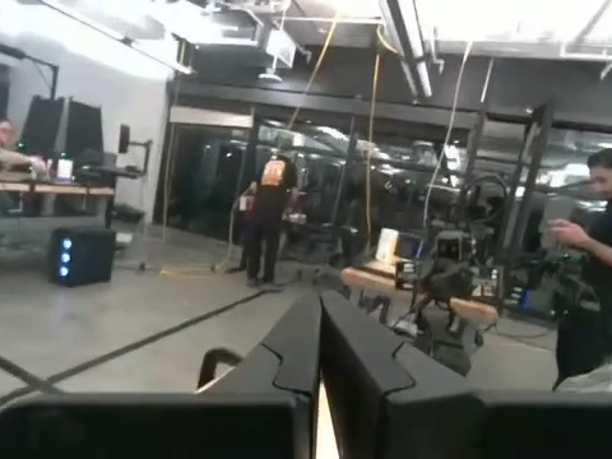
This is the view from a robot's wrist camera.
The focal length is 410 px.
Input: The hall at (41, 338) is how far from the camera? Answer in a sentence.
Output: Seen from the camera, the hall at (41, 338) lies at a depth of 246.2 centimetres.
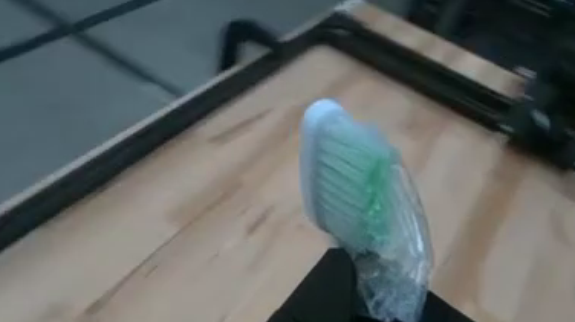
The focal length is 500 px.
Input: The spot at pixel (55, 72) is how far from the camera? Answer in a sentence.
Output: Seen from the camera, the spot at pixel (55, 72) lies at a depth of 195.4 centimetres.
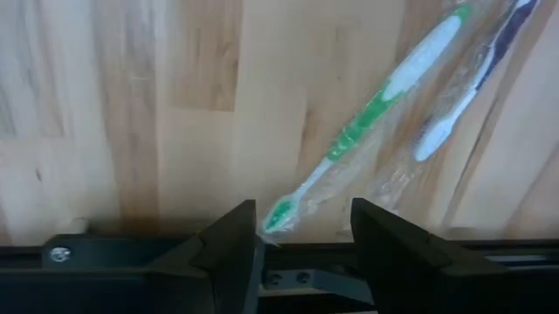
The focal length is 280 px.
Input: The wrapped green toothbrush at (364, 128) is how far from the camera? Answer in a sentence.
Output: Seen from the camera, the wrapped green toothbrush at (364, 128) lies at a depth of 18.9 centimetres.
